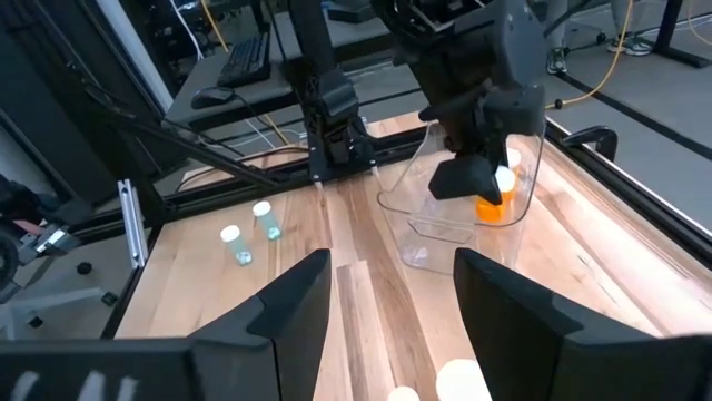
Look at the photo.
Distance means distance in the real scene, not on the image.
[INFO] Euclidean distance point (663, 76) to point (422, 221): 278.9 centimeters.
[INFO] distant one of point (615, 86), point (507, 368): Point (615, 86).
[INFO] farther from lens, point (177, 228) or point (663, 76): Point (663, 76).
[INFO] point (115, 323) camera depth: 50.0 centimeters.
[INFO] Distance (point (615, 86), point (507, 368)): 296.2 centimeters.
